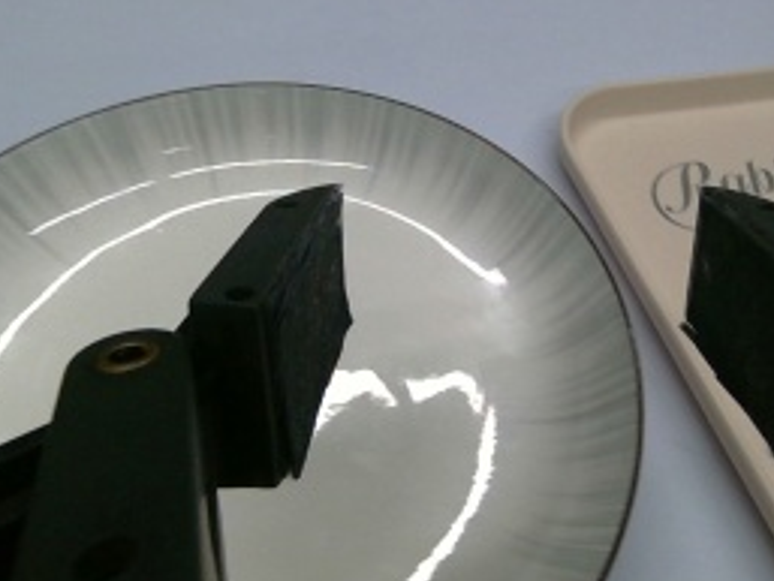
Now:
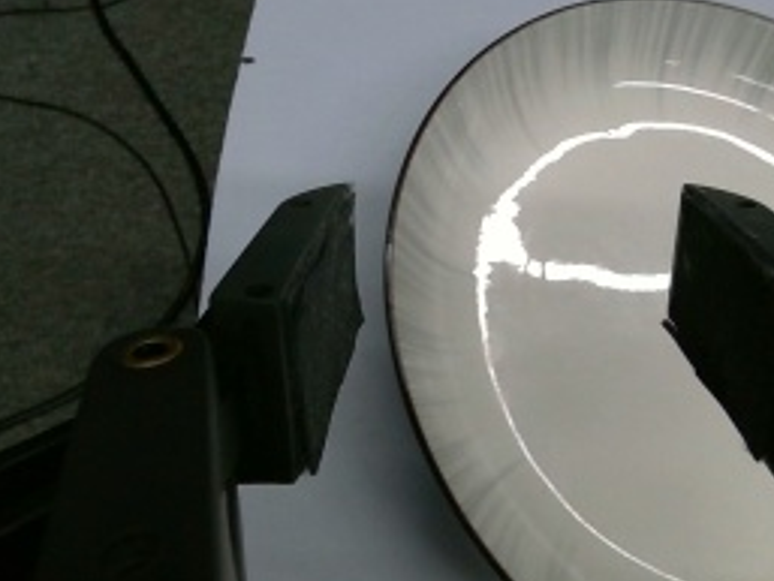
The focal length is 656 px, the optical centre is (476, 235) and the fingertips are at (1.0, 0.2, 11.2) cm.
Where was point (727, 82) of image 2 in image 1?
[284, 147]
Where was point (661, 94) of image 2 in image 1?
[213, 176]
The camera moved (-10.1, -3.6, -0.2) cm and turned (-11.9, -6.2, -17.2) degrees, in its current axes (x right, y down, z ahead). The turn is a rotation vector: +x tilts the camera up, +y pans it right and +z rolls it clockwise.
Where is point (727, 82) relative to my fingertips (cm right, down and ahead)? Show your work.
Match in image 1: (284, 147)
Lens distortion: small
With the camera's turn undone = (284, 147) rotated by (11.9, 6.2, 17.2) degrees = (406, -37)
Disparity in x = 406 - 727 = -321 px
Pixels from centre = 406 - 476 = -70 px
Depth = (focal length × move right - pixels from centre × move ahead) / disparity = (656 × (-10.1) - (-70) × (-0.2)) / (-321) = (-6625.6 - 14) / (-321) = -6639.6 / (-321) = 20.7 cm
Right of the camera = (x - centre x) × depth / focal length = (727 - 476) × 20.7 / 656 = 7.9 cm
Down from the camera = (y - centre y) × depth / focal length = (82 - 235) × 20.7 / 656 = -4.8 cm
From the fingertips = (right, down, depth) - fingertips = (7.9, -4.8, 20.7) - (1.0, 0.2, 11.2) = (6.9, -5.0, 9.5) cm
Between the fingers? no
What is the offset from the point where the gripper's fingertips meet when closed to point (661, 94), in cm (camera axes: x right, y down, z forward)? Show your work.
Match in image 1: (213, 176)
Lens distortion: small
With the camera's turn undone = (213, 176) rotated by (11.9, 6.2, 17.2) degrees = (330, -27)
Disparity in x = 330 - 661 = -331 px
Pixels from centre = 330 - 476 = -146 px
Depth = (focal length × move right - pixels from centre × move ahead) / disparity = (656 × (-10.1) - (-146) × (-0.2)) / (-331) = (-6625.6 - 29.2) / (-331) = -6654.8 / (-331) = 20.1 cm
Right of the camera = (x - centre x) × depth / focal length = (661 - 476) × 20.1 / 656 = 5.7 cm
Down from the camera = (y - centre y) × depth / focal length = (94 - 235) × 20.1 / 656 = -4.3 cm
From the fingertips = (right, down, depth) - fingertips = (5.7, -4.3, 20.1) - (1.0, 0.2, 11.2) = (4.7, -4.5, 8.9) cm
Between the fingers? no
